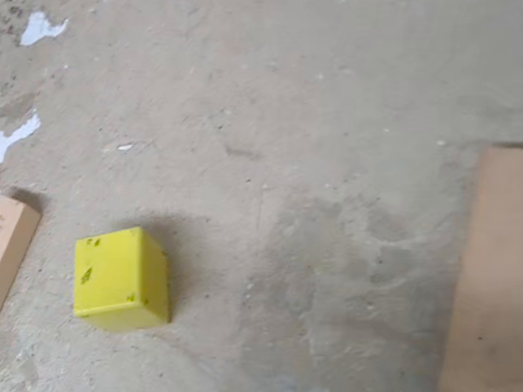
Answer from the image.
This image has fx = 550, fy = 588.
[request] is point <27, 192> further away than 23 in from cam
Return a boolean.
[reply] False
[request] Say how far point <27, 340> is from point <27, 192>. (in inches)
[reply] 2.8
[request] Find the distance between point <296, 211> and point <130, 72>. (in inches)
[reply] 4.3
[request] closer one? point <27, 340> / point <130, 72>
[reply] point <27, 340>
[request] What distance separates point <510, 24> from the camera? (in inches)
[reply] 9.4
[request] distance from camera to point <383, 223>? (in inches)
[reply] 8.5
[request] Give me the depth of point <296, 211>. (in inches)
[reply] 8.9
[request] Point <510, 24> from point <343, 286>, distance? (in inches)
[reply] 4.2
